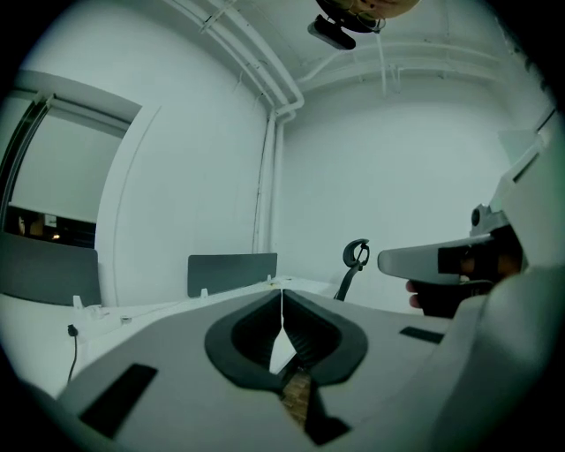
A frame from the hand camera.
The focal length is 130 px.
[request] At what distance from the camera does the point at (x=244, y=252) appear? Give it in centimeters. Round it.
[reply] 109
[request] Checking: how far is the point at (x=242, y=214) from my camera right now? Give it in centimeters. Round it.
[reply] 108
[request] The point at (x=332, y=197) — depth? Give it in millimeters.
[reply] 1280
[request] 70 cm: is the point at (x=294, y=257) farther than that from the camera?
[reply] Yes.
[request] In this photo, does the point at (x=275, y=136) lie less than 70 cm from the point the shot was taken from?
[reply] No.
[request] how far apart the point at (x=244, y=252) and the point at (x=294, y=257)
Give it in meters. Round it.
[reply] 0.54
